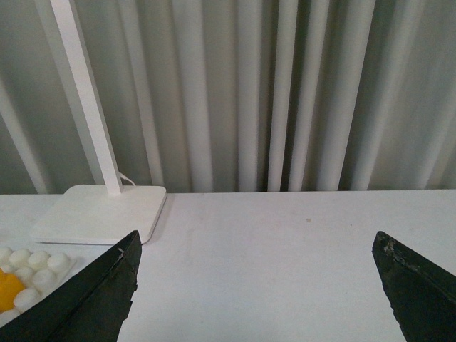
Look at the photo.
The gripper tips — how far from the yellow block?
15.8 inches
